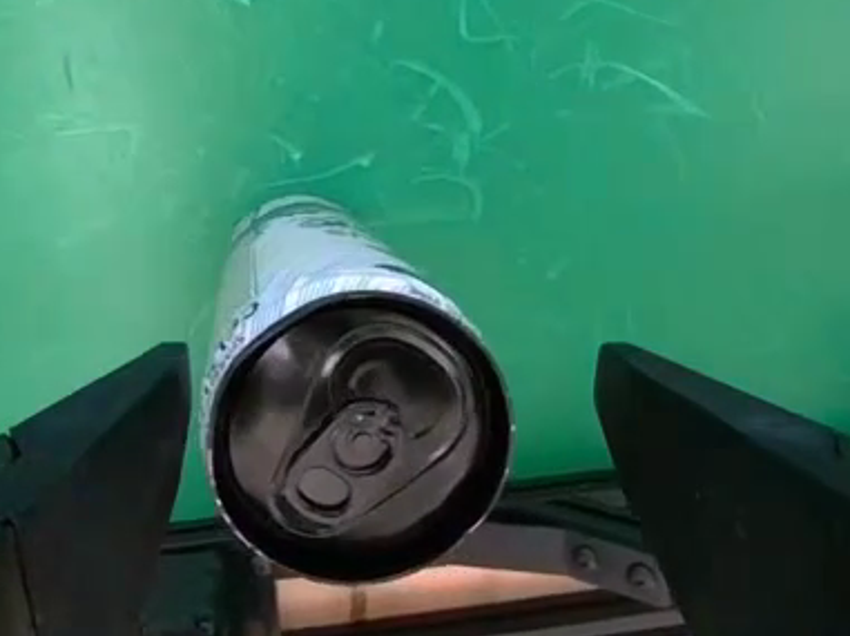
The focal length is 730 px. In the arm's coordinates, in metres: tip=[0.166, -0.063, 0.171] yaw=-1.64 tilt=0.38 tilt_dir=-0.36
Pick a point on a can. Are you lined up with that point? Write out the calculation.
Can: pixel (358, 429)
Where the gripper would land: (362, 350)
Error right in the image ≈ -0.001 m
Error up in the image ≈ -0.016 m
Image right, in the arm's axes = (cos(yaw), sin(yaw)) = (cos(-1.64), sin(-1.64)) = (-0.069, -0.998)
Image up, in the arm's axes = (-sin(yaw), cos(yaw)) = (0.998, -0.069)
Move = error right × image right + error up × image up = -0.001 × (-0.069, -0.998) + (-0.016) × (0.998, -0.069) = (-0.016, 0.002) m
New position = tip + move = (0.166, -0.063) + (-0.016, 0.002) = (0.150, -0.061) m
Length of the move = √((-0.016)² + 0.002²) = 0.016 m
Lined up (within 0.02 m)? 0.016 < 0.02, so yes
